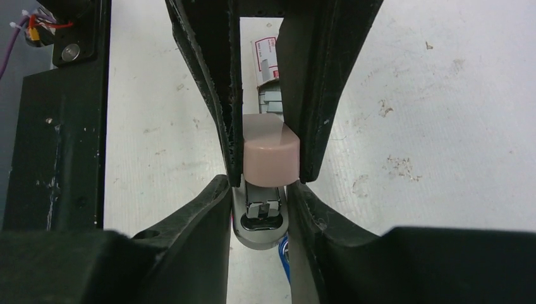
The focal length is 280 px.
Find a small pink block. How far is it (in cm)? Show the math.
Location: (270, 139)
Endpoints: (243, 150), (299, 150)
Size in the image = 299 - 243 = 56 px
True size ~ 2.0 cm
Distance from the camera = focal length * true size / size in the image = 280 * 2.0 / 56 = 10.0 cm
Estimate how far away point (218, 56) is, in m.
0.080
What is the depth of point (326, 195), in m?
0.293
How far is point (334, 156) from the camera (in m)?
0.303
